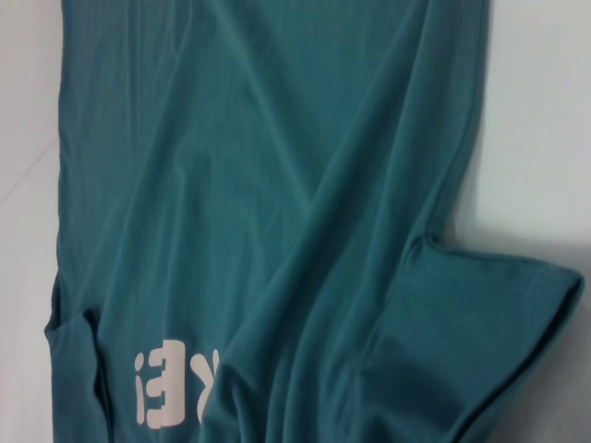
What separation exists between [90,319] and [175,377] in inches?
6.47

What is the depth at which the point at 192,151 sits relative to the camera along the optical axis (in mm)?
396

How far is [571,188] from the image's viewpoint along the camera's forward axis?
0.195 meters

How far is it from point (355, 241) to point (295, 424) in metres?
0.096

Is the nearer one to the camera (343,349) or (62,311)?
(343,349)

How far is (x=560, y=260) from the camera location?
196 mm

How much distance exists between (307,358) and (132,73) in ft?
1.076

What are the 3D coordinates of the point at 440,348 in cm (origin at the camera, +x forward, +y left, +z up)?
(22.2, -5.5, -4.9)

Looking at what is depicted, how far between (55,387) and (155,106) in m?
0.272

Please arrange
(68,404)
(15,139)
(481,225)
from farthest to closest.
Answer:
(15,139) > (68,404) > (481,225)

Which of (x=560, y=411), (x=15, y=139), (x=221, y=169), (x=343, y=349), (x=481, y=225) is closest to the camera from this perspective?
(x=560, y=411)

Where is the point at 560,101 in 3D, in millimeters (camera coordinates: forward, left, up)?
(201, -92, 44)

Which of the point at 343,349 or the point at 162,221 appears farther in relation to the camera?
the point at 162,221

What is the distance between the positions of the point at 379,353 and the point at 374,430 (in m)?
0.032

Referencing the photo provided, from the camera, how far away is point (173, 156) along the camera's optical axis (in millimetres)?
415

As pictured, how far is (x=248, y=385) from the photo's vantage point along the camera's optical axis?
11.71 inches

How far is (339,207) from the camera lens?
26.4 cm

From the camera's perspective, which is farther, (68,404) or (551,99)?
(68,404)

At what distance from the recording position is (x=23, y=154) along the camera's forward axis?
0.731 meters

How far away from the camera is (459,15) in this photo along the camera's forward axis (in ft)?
0.753

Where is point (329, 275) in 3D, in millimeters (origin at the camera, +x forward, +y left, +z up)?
(270, -14, -25)

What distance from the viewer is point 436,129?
23.1 cm

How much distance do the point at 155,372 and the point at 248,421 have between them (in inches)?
5.16
